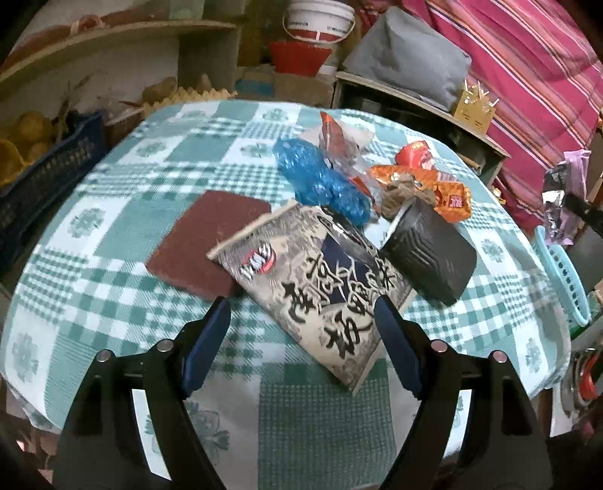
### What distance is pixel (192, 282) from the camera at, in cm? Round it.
Approximately 12 cm.

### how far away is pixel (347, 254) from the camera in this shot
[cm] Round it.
Approximately 15 cm.

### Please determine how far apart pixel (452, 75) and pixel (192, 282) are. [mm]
Approximately 1009 mm.

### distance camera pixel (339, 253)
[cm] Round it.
Approximately 15 cm.

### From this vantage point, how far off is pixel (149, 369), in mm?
Approximately 55 mm.

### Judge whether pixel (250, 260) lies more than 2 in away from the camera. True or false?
True.

